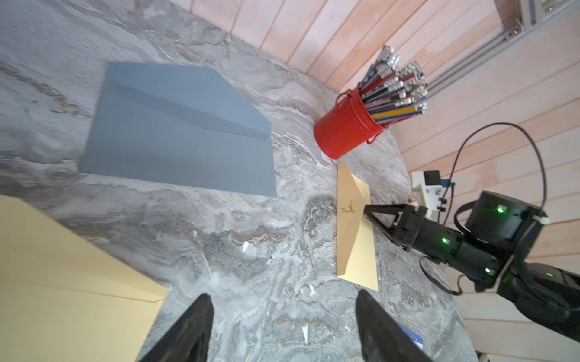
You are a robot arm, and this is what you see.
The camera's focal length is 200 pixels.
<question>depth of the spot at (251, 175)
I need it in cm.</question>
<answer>29.2</answer>
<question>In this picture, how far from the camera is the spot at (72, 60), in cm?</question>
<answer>21.3</answer>
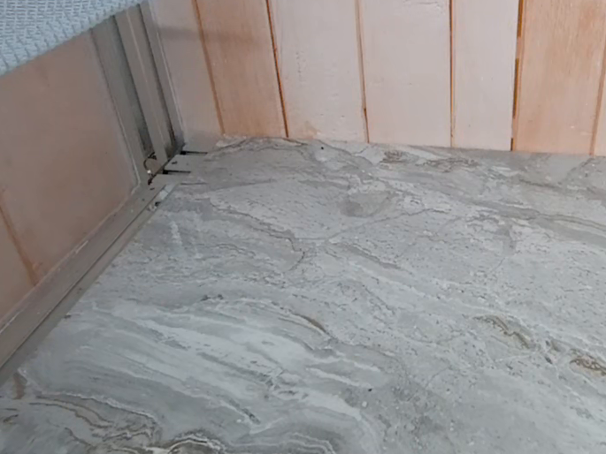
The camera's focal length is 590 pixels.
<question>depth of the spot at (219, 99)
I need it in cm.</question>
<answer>49.4</answer>
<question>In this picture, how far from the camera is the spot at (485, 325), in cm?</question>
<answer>28.9</answer>
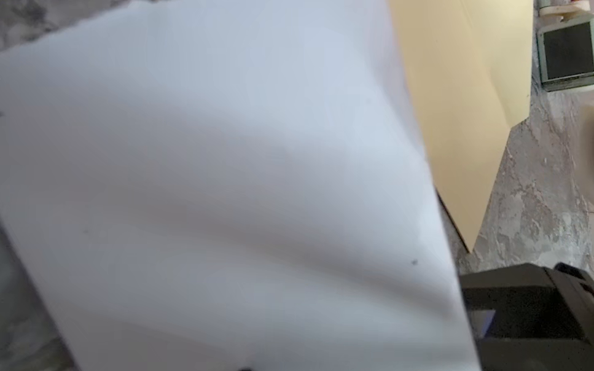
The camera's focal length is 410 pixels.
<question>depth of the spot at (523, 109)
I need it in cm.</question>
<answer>27.3</answer>
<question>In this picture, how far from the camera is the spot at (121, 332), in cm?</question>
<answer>10.7</answer>
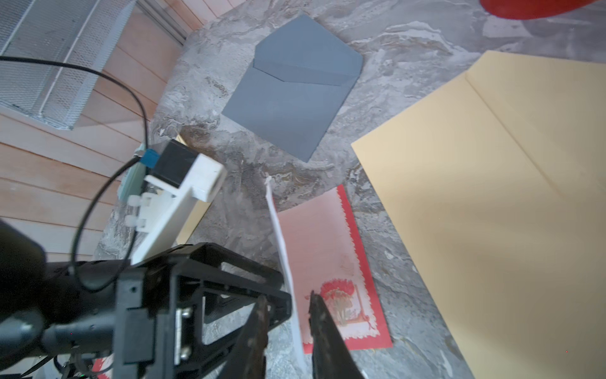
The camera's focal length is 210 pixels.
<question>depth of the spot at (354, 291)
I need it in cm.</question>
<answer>18.2</answer>
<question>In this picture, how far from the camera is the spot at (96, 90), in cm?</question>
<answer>53.3</answer>
